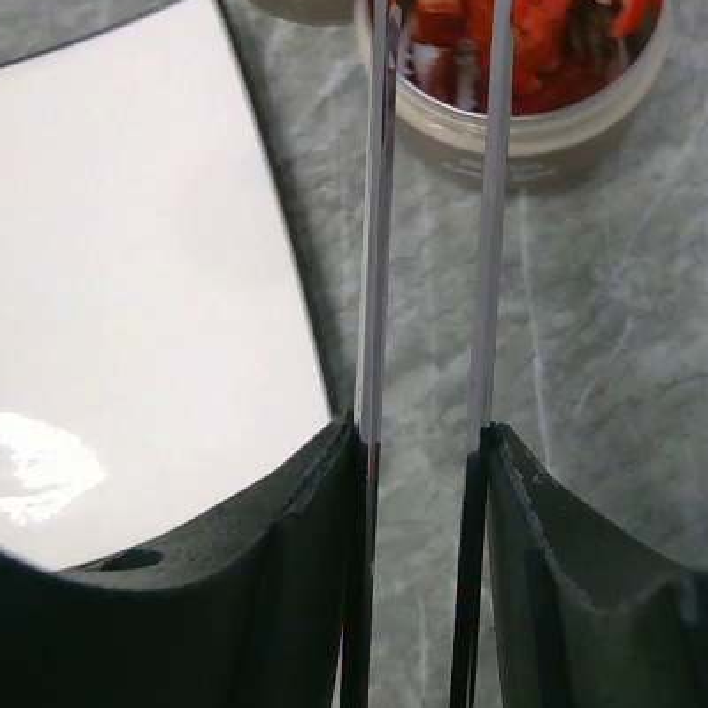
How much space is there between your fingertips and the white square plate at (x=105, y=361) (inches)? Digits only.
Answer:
7.0
